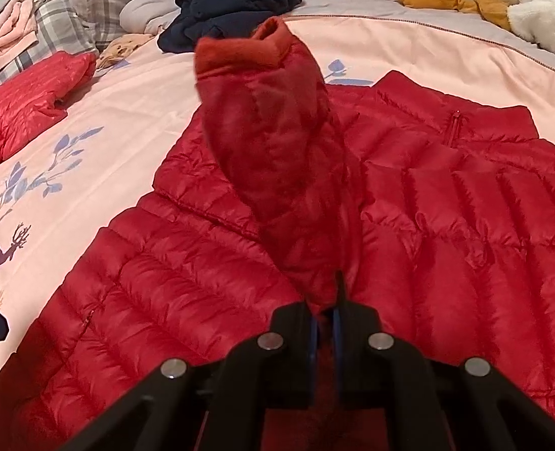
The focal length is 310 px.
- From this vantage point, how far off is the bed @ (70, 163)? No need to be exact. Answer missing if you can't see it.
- It's about 367 mm away.
